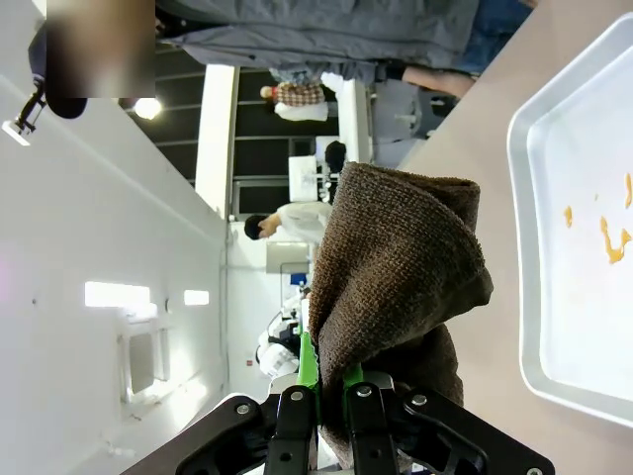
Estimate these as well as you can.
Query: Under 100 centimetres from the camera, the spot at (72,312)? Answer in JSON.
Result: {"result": false}
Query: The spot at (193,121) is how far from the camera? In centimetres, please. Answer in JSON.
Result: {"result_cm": 566.4}
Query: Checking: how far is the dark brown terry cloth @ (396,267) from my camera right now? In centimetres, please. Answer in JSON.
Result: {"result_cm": 11.5}
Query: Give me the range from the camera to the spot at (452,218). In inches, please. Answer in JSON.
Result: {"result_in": 4.4}
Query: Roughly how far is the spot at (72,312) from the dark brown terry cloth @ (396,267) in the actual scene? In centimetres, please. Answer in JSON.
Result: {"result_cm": 244.8}
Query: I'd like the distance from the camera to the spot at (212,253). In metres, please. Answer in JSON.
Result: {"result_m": 5.408}
